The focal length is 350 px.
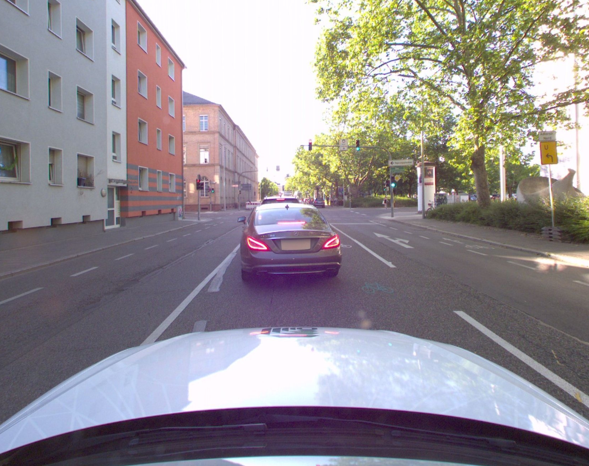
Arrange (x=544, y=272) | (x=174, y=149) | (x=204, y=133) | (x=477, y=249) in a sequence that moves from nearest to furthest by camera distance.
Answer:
(x=544, y=272)
(x=477, y=249)
(x=174, y=149)
(x=204, y=133)

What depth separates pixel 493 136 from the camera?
17.7 meters

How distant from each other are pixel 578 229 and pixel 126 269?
12.6 m

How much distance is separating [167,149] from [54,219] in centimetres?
1216

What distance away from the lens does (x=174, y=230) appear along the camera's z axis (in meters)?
18.4

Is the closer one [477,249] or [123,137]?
[477,249]

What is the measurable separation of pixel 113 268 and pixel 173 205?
17.6 metres

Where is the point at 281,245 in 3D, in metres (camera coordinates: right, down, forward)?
(-0.23, 0.18, 5.83)

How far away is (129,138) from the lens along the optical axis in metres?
17.8

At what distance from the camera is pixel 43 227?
39.4 feet

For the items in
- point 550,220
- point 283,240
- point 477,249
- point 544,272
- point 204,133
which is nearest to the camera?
point 283,240

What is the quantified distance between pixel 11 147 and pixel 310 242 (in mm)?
11023

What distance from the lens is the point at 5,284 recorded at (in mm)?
6855

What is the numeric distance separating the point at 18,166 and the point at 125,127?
7.44 meters

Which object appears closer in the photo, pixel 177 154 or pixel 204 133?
pixel 177 154

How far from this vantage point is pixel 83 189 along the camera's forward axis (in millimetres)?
13952

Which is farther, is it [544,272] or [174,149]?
[174,149]

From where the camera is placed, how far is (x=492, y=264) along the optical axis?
26.7 feet

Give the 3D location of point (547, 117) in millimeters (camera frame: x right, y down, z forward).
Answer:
(12221, -5554, 16646)

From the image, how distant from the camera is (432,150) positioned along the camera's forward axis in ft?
151

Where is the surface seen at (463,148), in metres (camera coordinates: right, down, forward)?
(8.65, -4.33, 17.74)

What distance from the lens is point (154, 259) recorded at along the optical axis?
9288 millimetres

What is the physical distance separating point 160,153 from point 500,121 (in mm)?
19794
